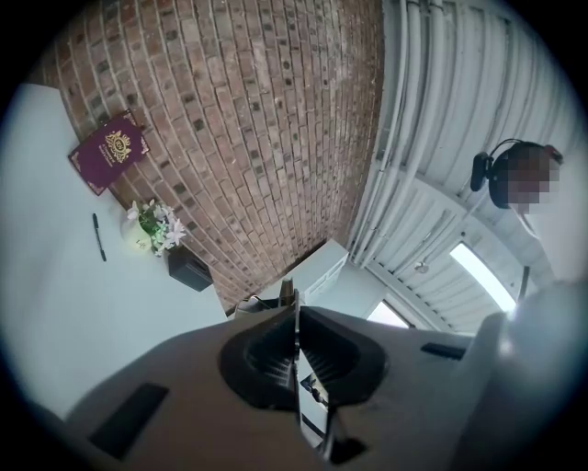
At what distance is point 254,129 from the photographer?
0.49 metres

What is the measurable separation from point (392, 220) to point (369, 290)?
1447mm

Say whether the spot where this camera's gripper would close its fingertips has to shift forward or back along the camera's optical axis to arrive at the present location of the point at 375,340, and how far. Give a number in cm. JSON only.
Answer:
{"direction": "back", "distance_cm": 5.9}

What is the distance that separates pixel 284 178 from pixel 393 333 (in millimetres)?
800

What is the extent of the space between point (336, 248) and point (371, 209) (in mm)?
729

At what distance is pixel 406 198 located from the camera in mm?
1425

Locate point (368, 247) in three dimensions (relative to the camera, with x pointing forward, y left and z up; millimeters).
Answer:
(1987, -1127, -180)

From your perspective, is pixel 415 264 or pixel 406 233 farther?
pixel 406 233

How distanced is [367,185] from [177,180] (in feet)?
5.67

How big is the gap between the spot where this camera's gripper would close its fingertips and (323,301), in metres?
2.35

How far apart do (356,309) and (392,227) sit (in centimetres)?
146.3

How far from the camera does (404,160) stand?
3.709ft

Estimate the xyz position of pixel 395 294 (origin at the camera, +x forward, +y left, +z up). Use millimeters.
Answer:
(2157, -1872, -1102)

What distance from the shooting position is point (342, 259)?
1.42 m

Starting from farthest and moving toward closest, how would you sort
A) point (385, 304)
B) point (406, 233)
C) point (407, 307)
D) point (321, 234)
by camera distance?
point (385, 304)
point (407, 307)
point (406, 233)
point (321, 234)

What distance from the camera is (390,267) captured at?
2283 millimetres

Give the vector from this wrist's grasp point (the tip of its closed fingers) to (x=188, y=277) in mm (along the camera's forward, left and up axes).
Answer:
(385, 468, -123)

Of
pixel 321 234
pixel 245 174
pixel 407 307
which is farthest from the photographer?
pixel 407 307

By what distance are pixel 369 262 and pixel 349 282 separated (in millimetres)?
572

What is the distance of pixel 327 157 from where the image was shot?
854 mm

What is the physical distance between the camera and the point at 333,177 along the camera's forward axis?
3.360 feet

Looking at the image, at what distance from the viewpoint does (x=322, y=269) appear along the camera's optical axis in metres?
1.34

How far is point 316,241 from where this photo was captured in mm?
1481

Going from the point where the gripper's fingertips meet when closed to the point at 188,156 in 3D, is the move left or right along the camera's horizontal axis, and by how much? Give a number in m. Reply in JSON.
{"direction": "left", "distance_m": 0.408}

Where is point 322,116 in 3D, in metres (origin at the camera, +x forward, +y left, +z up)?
(0.628, -0.152, 0.677)
